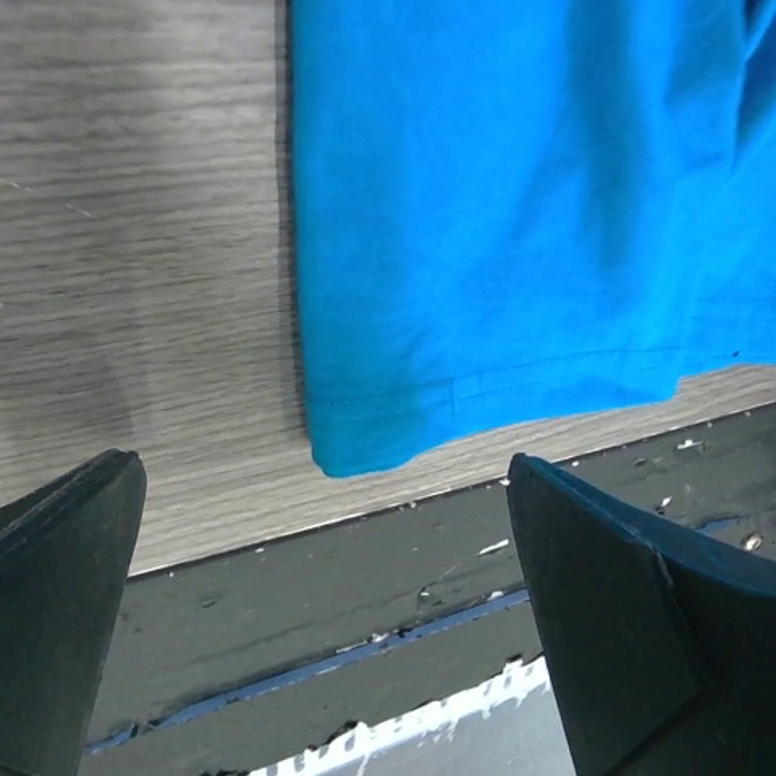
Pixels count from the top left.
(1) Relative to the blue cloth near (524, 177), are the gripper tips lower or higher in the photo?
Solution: Lower.
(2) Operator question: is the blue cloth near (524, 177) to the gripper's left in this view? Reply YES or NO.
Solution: NO.
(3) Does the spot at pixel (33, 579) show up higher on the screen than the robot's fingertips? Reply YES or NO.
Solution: NO.
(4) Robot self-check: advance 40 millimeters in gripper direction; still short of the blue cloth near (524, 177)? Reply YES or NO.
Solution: YES.
